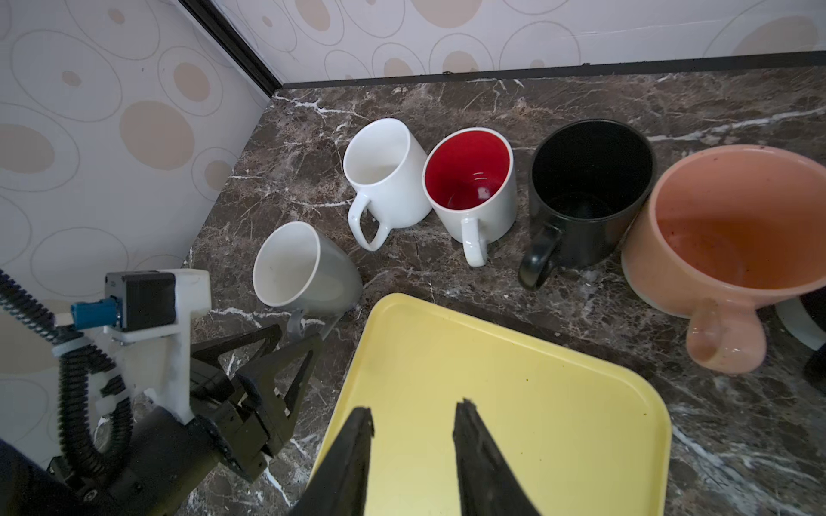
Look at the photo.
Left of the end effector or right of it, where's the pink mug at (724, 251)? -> right
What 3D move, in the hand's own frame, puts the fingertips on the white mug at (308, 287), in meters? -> 0.092 to the left, 0.055 down, 0.161 forward
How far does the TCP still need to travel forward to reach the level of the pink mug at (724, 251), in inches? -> 5.7
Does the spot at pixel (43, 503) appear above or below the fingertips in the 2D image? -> Below
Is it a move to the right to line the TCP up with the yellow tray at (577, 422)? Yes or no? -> Yes
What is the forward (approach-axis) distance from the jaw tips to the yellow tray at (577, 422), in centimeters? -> 8.9
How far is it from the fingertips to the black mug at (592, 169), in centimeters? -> 25.4
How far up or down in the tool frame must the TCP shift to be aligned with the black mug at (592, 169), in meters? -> 0.036 up
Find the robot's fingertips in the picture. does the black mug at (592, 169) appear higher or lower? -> Higher
